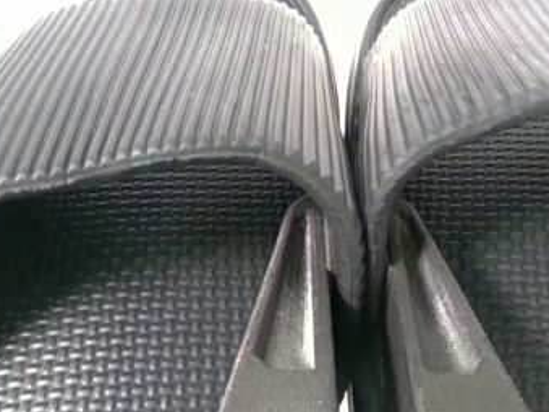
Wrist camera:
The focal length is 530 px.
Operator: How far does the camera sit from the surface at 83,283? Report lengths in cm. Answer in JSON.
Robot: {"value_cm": 16}
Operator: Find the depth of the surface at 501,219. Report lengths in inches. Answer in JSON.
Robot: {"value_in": 6}
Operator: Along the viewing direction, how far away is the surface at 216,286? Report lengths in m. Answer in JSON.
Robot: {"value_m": 0.16}
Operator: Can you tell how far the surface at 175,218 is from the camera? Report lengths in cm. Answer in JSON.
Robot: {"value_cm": 17}
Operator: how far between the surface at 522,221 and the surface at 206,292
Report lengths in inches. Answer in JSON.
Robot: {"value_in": 4}
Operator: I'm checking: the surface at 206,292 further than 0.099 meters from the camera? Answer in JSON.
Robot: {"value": true}
